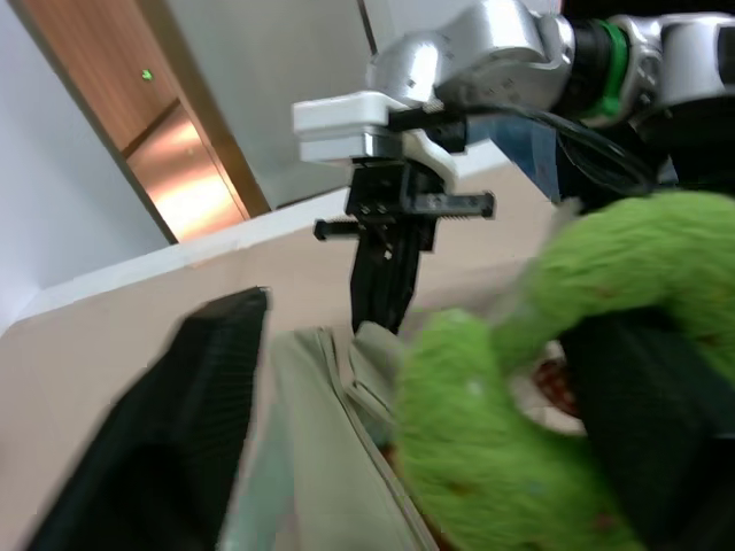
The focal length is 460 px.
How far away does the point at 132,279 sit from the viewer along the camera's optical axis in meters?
0.664

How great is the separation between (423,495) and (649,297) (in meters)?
0.051

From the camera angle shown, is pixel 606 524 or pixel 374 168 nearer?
pixel 606 524

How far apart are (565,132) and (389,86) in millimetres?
112

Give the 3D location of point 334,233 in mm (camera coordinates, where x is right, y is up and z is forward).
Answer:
(-21, 26, 281)

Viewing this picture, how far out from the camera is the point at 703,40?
0.848ft

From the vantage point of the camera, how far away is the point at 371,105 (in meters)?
0.210

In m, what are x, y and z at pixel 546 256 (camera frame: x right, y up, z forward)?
(0.030, 0.003, 0.076)

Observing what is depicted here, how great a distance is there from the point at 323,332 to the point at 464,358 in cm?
15.3

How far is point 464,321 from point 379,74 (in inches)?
9.44

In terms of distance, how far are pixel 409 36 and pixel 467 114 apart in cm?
9.9

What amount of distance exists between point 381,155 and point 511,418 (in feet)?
0.547

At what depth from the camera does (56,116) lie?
89.8 cm

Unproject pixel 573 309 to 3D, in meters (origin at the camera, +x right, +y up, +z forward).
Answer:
(0.033, -0.006, 0.072)

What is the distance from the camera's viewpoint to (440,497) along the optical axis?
78 mm

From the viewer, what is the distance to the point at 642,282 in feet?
0.223

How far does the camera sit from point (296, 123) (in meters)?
0.218

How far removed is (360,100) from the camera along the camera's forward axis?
0.209m

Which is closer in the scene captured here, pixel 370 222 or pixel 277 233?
pixel 370 222

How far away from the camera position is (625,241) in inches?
2.72

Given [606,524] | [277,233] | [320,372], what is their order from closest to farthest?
[606,524]
[320,372]
[277,233]

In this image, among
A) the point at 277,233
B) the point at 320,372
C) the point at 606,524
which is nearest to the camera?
the point at 606,524
